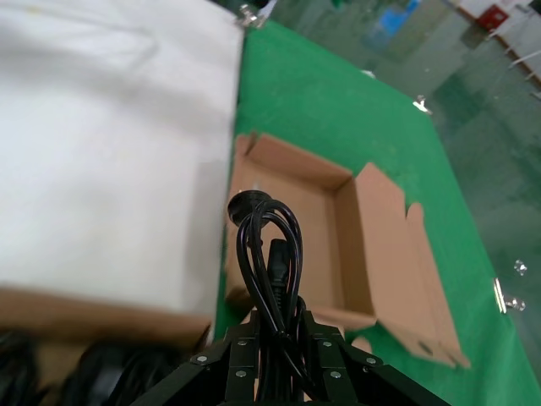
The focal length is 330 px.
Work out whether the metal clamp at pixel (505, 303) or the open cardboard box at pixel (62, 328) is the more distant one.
The metal clamp.
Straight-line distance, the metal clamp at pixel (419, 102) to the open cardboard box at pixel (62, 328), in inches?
Roughly 43.7 inches.
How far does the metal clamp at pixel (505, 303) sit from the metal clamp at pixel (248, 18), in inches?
Roughly 33.5 inches.
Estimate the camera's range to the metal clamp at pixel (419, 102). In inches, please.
Roughly 41.8 inches.
